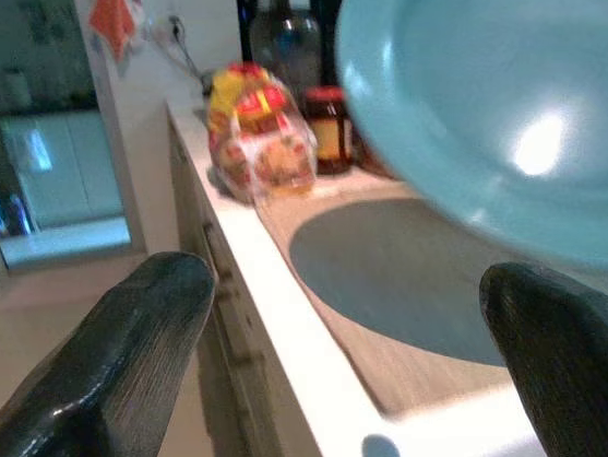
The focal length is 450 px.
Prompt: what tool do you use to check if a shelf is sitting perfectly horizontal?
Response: a spirit level

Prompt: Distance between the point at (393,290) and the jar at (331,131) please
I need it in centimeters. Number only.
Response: 30.2

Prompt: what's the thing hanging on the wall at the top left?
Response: looks like a piece of cloth

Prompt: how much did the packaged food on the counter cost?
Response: i can't tell what it cost from a photo.

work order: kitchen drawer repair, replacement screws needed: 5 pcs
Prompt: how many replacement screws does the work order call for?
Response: it calls for 5 pcs.

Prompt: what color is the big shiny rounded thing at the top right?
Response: light blue

